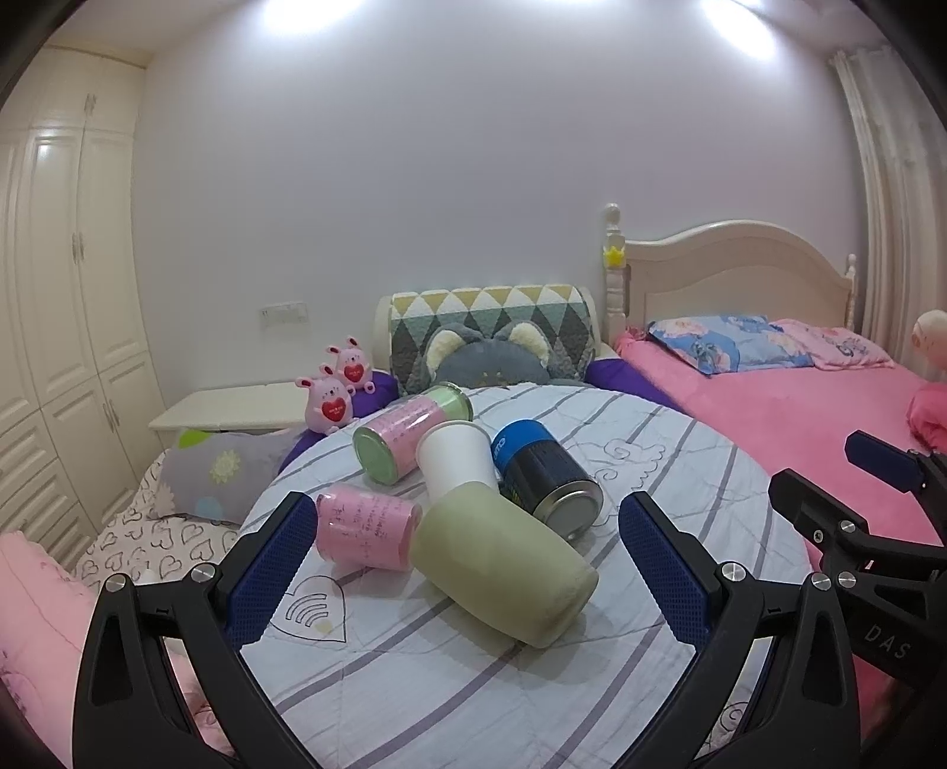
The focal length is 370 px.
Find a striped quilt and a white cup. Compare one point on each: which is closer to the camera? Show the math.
Striped quilt: at (474, 681), depth ~ 16.3 cm
White cup: at (456, 464), depth ~ 29.5 cm
Depths: 16.3 < 29.5
Answer: striped quilt
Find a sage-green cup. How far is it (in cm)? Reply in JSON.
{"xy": [503, 566], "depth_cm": 18.4}
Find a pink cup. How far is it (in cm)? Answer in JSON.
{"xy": [367, 533], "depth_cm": 23.2}
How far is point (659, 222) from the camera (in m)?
1.163
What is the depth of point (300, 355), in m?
1.397
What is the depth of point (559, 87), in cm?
95.9
